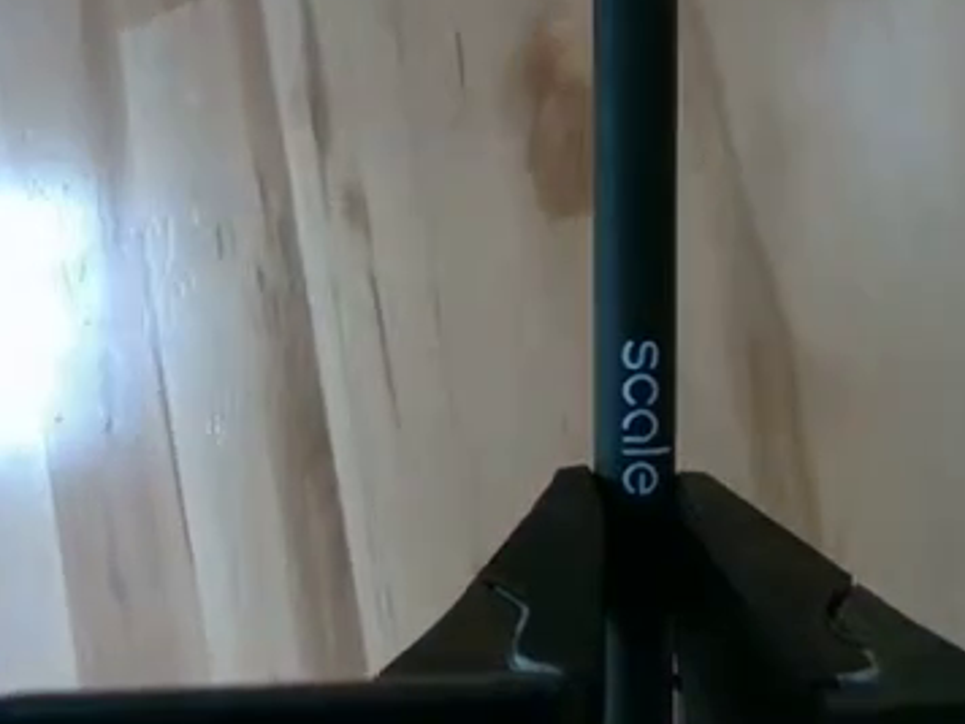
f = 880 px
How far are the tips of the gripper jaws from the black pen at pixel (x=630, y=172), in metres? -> approximately 0.043 metres
